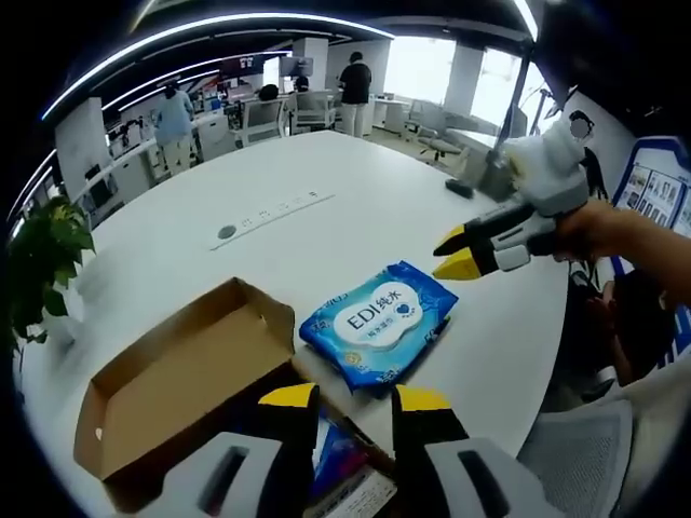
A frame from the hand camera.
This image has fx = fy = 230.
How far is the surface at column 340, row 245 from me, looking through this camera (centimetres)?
It's roughly 38 centimetres from the lens.
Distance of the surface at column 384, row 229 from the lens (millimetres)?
Roughly 426 millimetres.
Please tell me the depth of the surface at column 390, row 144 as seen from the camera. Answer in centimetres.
Roughly 315 centimetres.
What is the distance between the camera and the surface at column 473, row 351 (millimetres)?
Around 273 millimetres.
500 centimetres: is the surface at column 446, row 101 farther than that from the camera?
no
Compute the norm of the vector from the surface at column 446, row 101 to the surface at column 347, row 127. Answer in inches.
It's about 82 inches.
